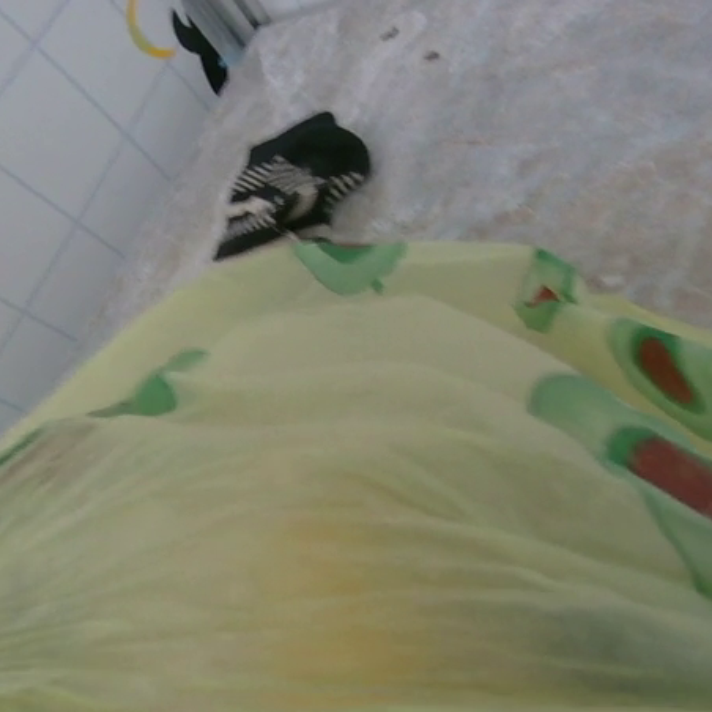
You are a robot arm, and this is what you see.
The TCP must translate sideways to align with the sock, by 7 mm to the left.
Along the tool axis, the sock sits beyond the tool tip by 311 mm.
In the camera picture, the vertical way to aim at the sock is up.
